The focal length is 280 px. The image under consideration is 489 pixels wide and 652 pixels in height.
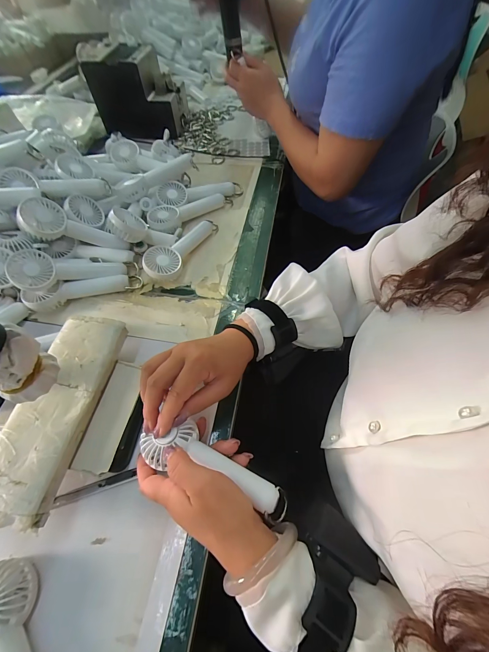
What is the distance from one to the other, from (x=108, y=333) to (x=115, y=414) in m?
0.097

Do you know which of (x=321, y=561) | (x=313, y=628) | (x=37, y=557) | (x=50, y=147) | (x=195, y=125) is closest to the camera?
(x=313, y=628)

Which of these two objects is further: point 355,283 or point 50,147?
point 50,147

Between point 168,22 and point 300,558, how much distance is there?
1318 millimetres

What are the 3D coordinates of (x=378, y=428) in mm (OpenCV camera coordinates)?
(109, 83, 226)

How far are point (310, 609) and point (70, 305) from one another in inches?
17.81

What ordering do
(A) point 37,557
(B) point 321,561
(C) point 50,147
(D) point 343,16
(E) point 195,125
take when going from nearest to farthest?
1. (B) point 321,561
2. (A) point 37,557
3. (D) point 343,16
4. (C) point 50,147
5. (E) point 195,125

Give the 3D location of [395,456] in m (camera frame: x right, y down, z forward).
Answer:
(0.111, 0.096, 0.205)

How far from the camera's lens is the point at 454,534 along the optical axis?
0.513 feet

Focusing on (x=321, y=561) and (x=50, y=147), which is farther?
(x=50, y=147)

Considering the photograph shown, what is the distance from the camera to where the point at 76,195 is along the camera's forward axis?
1.466ft

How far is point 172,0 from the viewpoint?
0.907m

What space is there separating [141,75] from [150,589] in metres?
0.848

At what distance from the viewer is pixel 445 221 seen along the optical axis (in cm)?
21.6

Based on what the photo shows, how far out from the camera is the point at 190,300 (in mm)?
424

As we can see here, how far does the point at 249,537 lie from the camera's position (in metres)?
0.214

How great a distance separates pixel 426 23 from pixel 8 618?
781mm

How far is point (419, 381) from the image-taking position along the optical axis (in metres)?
0.206

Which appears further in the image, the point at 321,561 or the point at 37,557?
the point at 37,557

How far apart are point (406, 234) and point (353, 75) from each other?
0.276m

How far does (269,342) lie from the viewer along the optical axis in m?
0.336

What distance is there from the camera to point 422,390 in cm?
20.3

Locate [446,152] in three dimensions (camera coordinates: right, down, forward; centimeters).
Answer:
(42.6, -36.8, 58.8)
